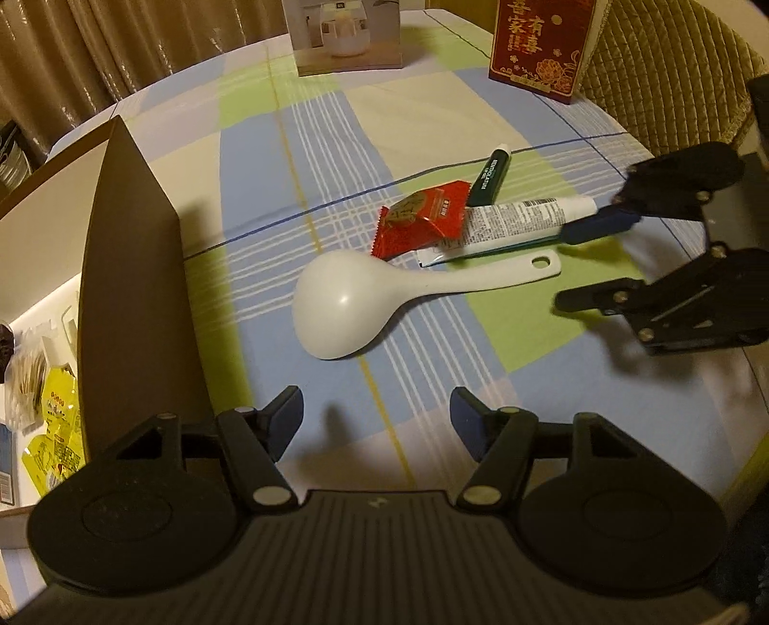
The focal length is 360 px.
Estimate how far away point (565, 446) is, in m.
0.082
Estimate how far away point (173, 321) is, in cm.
19.6
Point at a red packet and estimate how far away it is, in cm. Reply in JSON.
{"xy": [431, 216], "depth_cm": 21.3}
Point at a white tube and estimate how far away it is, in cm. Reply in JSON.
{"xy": [500, 226], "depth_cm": 23.7}
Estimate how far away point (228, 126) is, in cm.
34.4
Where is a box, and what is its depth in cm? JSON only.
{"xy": [345, 35], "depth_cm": 34.0}
